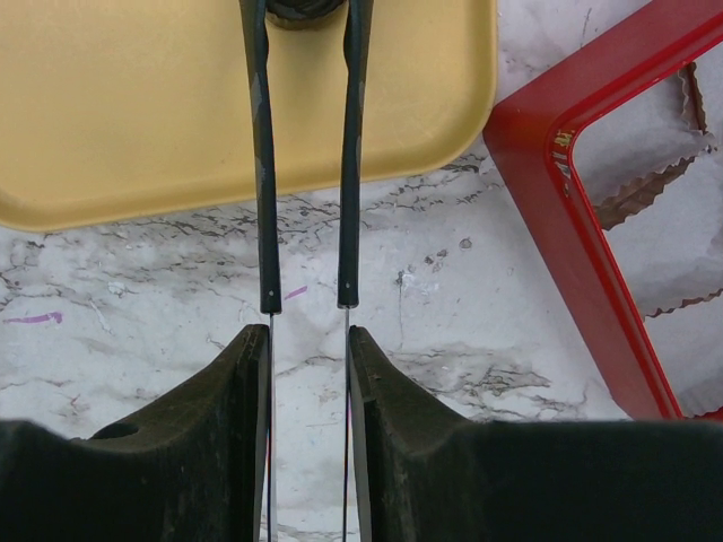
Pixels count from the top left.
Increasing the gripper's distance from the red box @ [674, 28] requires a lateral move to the left.
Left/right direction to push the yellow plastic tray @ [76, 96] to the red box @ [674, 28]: right.
